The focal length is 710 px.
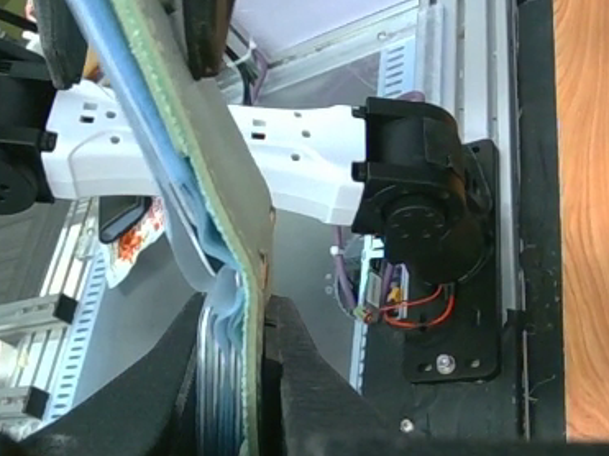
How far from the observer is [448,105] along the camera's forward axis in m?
0.625

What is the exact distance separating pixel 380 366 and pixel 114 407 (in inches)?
18.20

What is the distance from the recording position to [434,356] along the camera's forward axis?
506mm

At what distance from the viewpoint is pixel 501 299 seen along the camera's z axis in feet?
1.654

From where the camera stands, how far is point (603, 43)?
56.7 centimetres

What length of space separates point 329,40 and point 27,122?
1.421ft

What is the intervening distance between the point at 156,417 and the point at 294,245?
1.855 ft

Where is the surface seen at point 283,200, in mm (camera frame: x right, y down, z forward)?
(-14, -17, 437)

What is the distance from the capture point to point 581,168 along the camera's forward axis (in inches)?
20.58

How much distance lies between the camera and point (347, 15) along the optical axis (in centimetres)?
75.5

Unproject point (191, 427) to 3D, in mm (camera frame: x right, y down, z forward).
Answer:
(-14, 24, 86)

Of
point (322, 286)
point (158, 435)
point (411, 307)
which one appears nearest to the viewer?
point (158, 435)

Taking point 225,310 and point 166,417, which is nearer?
point 166,417

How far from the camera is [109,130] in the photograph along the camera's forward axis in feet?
1.361

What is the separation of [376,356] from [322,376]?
1.477 ft

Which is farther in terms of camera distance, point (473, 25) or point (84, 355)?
point (84, 355)

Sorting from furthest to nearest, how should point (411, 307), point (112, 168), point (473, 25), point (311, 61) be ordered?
point (311, 61) > point (473, 25) > point (411, 307) > point (112, 168)

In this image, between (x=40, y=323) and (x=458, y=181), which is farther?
(x=40, y=323)

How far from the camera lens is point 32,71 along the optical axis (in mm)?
419

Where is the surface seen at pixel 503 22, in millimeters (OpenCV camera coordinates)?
(179, -187, 644)

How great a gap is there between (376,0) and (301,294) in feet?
1.067

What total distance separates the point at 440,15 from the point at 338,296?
0.985 ft

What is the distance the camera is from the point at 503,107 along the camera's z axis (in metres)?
0.595
